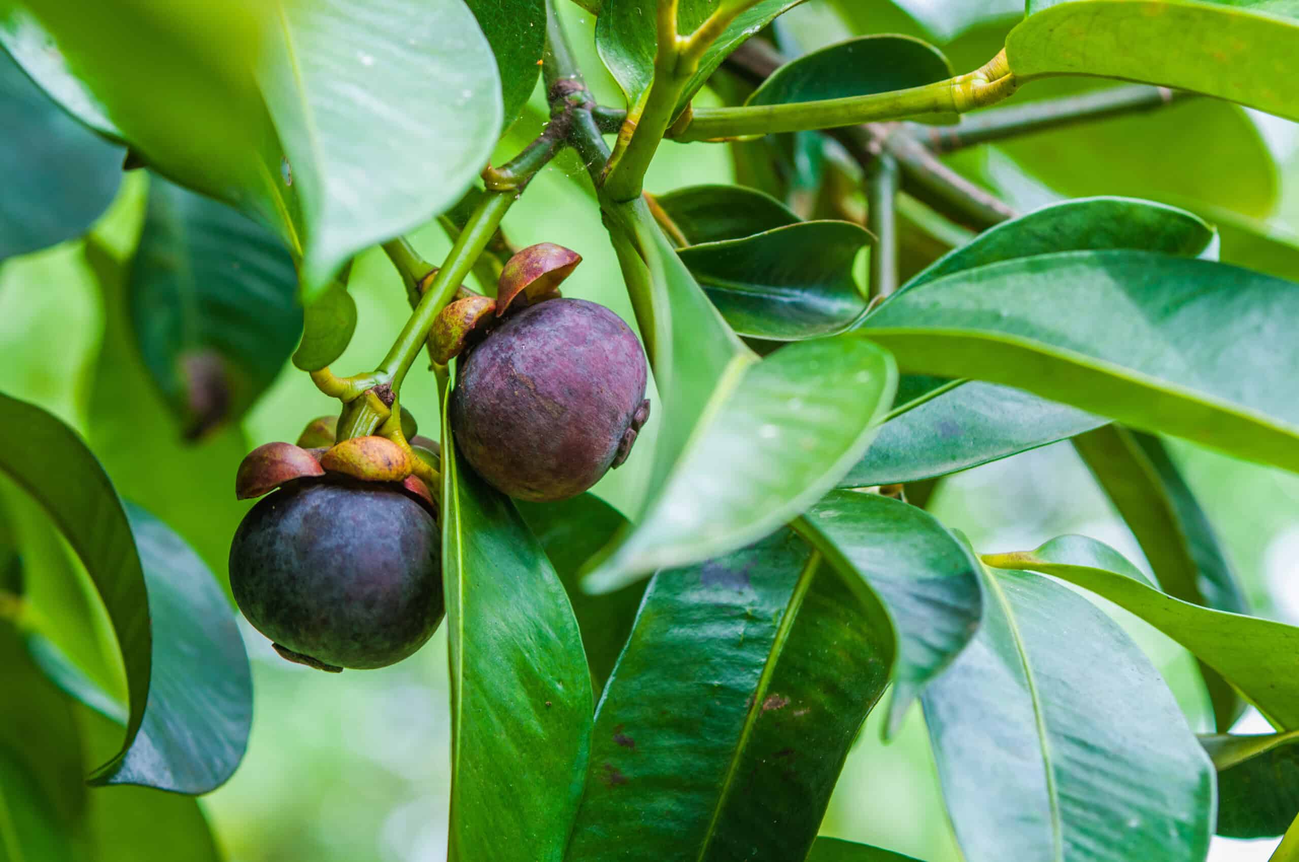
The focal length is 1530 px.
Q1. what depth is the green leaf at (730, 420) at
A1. About 34.1 centimetres.

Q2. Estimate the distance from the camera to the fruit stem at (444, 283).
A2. That's 43.8 centimetres.

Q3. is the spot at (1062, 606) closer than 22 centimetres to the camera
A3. No

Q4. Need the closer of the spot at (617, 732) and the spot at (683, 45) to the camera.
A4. The nearer one is the spot at (683, 45).

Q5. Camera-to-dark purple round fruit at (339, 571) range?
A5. Its depth is about 42.3 centimetres.

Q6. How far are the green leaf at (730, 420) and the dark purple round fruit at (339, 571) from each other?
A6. 13.8 centimetres or so.

